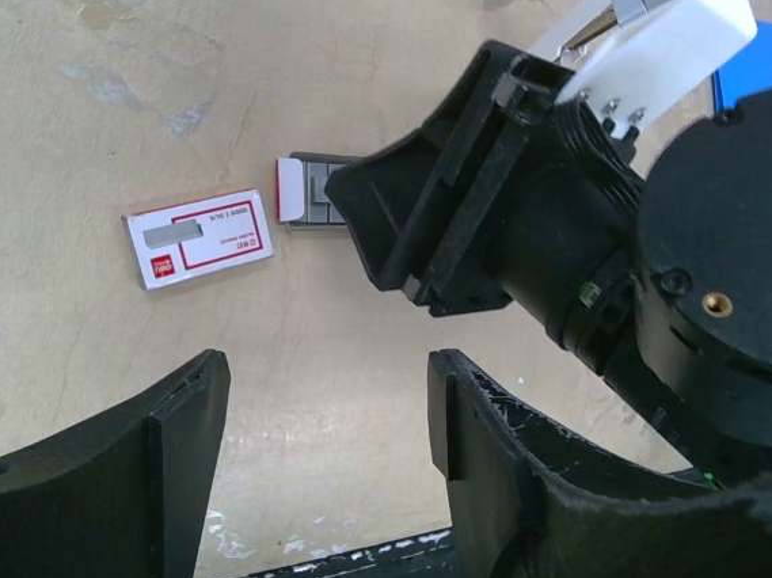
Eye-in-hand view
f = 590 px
**How far away is the red-and-white box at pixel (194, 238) from the hand's fingertips?**
I'd put it at 0.168m.

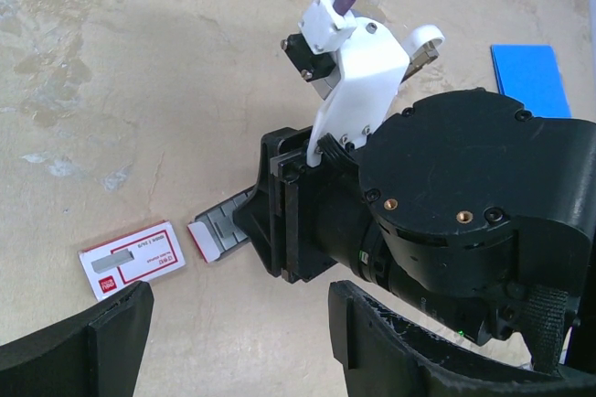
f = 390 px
**How far away is the red-and-white box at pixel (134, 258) from the hand's fingertips?**
I'd put it at 0.164m.

